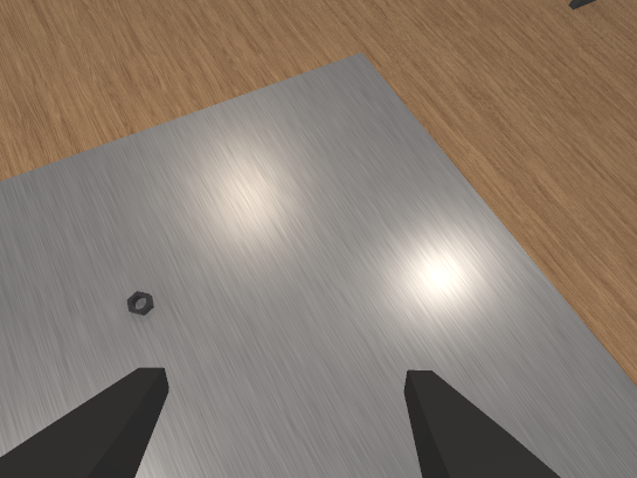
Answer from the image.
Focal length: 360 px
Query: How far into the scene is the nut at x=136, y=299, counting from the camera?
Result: 0.278 meters
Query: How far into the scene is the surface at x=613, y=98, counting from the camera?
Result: 1.518 meters
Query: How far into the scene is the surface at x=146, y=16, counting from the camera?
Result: 1.438 meters
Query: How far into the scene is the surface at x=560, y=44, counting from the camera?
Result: 1.625 meters
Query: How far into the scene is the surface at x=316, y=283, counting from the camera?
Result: 0.301 meters
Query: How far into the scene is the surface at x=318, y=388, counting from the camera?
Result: 0.268 meters
